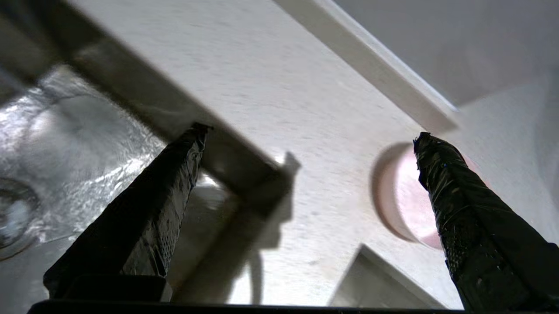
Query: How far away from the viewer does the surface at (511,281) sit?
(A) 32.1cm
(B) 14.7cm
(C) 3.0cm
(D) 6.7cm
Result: D
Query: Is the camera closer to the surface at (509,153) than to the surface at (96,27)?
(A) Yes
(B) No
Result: B
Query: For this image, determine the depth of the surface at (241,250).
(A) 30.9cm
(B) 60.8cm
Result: A
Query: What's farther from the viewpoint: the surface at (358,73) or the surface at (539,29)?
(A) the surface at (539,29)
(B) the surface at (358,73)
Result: B
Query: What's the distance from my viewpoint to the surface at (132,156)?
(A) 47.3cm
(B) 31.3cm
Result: A
